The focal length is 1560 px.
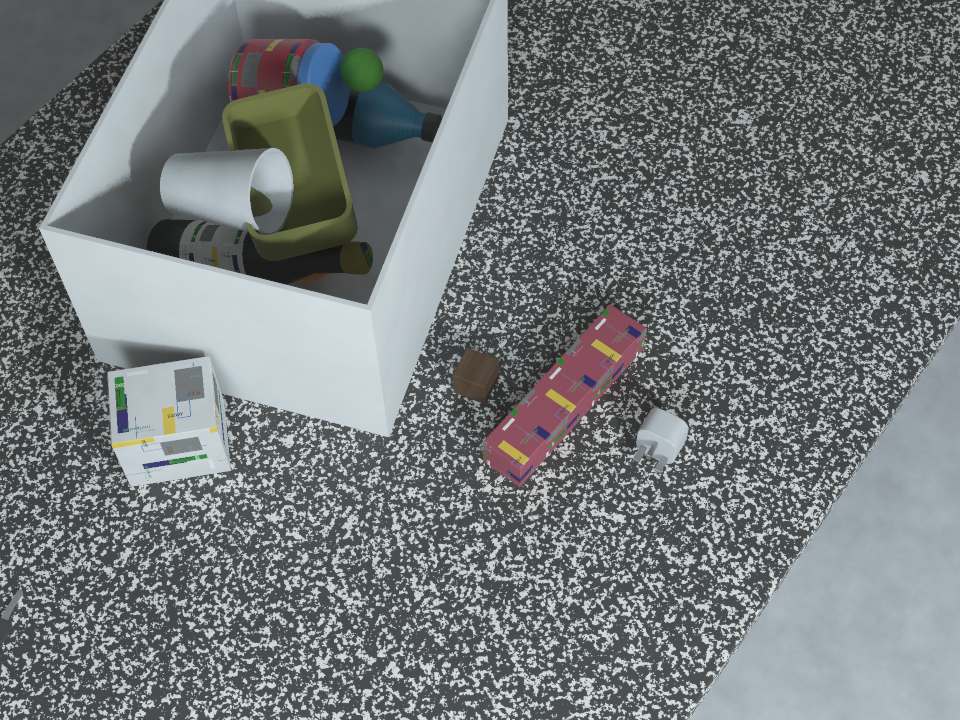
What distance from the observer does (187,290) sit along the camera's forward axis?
53.10 inches

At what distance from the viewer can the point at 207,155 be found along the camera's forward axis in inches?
55.41

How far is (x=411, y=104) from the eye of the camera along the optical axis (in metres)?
1.618

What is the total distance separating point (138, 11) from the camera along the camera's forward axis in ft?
8.566

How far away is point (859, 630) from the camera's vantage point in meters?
2.026

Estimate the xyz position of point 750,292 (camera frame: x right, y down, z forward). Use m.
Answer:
(0.269, -0.067, 1.550)

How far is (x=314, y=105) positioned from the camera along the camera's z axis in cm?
145.6

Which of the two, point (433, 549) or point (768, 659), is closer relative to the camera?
point (433, 549)

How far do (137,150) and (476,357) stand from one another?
0.377 meters

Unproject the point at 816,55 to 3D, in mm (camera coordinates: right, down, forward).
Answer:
(369, -334, 1709)

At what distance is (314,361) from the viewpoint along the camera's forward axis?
4.558ft

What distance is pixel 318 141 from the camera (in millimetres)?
1460

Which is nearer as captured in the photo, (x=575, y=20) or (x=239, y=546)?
(x=239, y=546)

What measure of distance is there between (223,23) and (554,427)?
55.9 cm

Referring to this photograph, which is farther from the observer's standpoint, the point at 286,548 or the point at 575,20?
the point at 575,20

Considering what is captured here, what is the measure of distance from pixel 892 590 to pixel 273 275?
3.354 ft

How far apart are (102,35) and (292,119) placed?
1.243m
